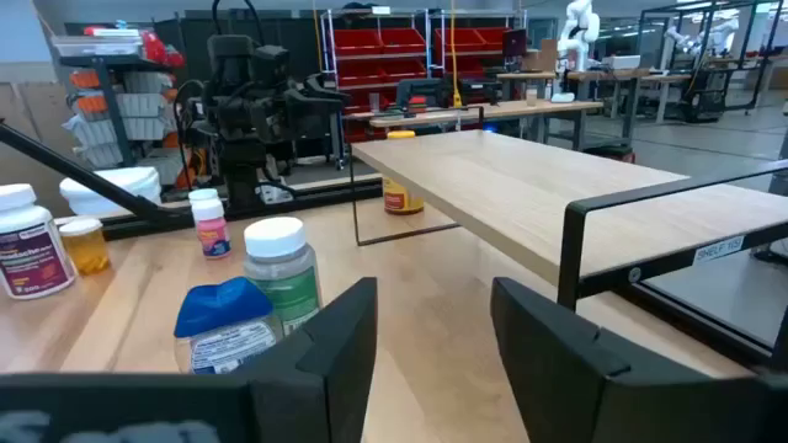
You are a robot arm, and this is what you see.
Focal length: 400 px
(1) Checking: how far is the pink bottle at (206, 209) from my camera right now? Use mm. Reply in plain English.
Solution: The z-distance from the camera to the pink bottle at (206, 209) is 533 mm.
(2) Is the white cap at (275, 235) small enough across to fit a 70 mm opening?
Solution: yep
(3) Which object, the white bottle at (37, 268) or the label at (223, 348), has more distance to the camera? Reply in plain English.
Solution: From the camera's viewpoint, the farther of the white bottle at (37, 268) and the label at (223, 348) is the white bottle.
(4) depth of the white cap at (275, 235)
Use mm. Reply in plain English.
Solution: The white cap at (275, 235) lies at roughly 323 mm from the camera.
